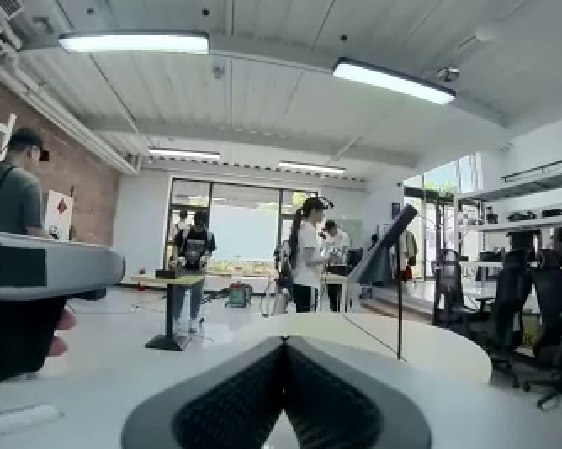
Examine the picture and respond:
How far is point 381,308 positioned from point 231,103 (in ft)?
11.818

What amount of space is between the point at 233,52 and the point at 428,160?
300.1 cm

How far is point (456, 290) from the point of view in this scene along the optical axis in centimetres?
186.4

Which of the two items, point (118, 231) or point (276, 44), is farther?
point (118, 231)

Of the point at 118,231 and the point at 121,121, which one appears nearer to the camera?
the point at 121,121

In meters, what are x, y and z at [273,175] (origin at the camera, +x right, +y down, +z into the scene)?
(-0.133, -0.853, 4.382)

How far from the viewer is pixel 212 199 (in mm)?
4291

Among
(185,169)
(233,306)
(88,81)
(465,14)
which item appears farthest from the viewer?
(185,169)

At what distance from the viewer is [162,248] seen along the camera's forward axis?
417.3 centimetres

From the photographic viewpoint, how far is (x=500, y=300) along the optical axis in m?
1.341

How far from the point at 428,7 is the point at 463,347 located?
5.975ft

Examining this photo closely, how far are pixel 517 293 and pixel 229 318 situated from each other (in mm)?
2873

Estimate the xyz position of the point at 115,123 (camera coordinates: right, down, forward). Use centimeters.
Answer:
(-217.0, -130.1, 284.9)

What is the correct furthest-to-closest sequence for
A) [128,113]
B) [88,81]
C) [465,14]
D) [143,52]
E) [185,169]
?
[185,169], [128,113], [88,81], [143,52], [465,14]

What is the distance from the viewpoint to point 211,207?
4.288 metres

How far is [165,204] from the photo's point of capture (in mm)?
4201

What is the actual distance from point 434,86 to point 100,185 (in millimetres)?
4584

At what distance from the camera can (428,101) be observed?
2.128 m

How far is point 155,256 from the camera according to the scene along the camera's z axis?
415.8 cm

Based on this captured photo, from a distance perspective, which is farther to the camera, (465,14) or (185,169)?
(185,169)

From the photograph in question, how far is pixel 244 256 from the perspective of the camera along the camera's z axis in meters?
4.347

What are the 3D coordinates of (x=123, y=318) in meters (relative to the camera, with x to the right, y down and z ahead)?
(-1.794, 1.085, 2.566)

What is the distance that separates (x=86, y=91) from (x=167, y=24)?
1.532 meters
